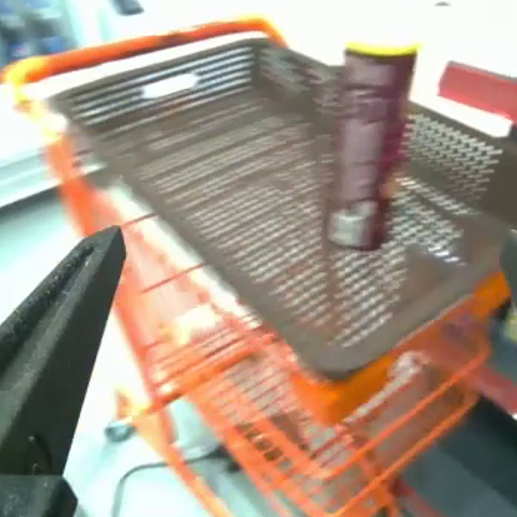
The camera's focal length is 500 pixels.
**Question:** How far away from the viewer does the maroon chip can near (378, 67) sit (mm)? Use a full sentence.
**Answer:** From the lens, the maroon chip can near (378, 67) is about 368 mm away.

**Question:** What's the actual width across the maroon chip can near (378, 67) (mm)? Use a full sentence.
**Answer:** To grasp the maroon chip can near (378, 67), the gripper must open about 52 mm.

**Question:** Estimate depth: the cart near (246, 302). (in mm) Use a full sentence.
**Answer:** The estimated depth of the cart near (246, 302) from the camera is 376 mm.

